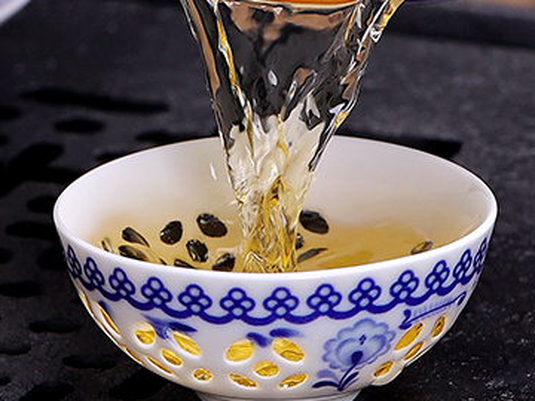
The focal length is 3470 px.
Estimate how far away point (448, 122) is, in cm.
60.8
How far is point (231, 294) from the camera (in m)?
0.487
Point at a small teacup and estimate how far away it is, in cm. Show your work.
Location: (265, 309)
Endpoints: (70, 272), (482, 268)
Span in the image = √((482 - 70)² + (272 - 268)²) = 412 px
Real span ≈ 5.9 cm
Depth = focal length · real span / span in the image = 3470 · 5.9 / 412 = 49.7 cm
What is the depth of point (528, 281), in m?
0.549
